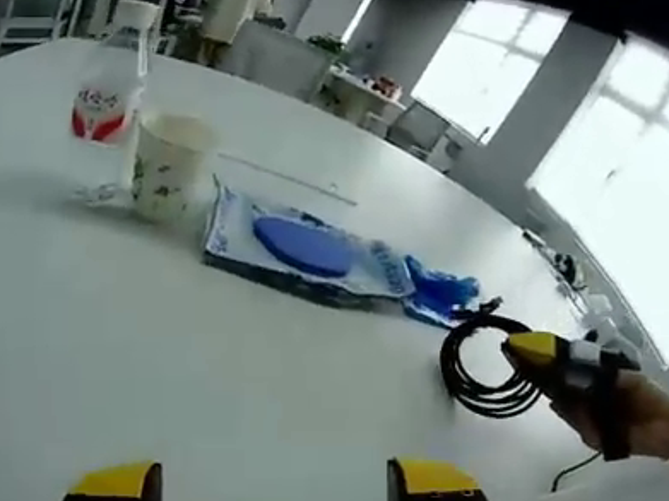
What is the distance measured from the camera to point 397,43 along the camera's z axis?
4766 mm

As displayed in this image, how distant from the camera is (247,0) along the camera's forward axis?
2.072 m

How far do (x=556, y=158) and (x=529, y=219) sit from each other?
22.56 inches

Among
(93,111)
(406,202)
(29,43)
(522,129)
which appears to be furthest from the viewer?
(522,129)

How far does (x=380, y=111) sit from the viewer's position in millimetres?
3389

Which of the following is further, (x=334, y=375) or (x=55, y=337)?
(x=334, y=375)

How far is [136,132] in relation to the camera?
0.252 meters

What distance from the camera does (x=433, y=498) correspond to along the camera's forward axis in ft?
0.230

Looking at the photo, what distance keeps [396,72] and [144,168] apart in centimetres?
514.7

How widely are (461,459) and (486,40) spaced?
13.841ft

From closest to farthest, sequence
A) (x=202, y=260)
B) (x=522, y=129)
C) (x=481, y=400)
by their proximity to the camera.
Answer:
(x=202, y=260) → (x=481, y=400) → (x=522, y=129)

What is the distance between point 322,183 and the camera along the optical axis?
0.542 m

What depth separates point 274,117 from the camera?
72.2 centimetres

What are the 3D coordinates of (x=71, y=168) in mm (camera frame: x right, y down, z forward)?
(-252, -93, 281)

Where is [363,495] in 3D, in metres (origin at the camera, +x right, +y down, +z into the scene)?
(0.024, 0.152, 0.190)

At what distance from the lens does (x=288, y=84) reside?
1509 mm

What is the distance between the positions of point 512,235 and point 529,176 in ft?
5.574

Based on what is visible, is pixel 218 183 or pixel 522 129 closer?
pixel 218 183

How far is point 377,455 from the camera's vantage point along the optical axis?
0.220 metres

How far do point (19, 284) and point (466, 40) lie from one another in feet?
15.007

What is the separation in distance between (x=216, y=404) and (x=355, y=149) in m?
0.722

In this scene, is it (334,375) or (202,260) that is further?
(202,260)

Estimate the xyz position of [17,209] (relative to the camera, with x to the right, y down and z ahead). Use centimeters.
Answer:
(-25.1, -4.6, 20.9)
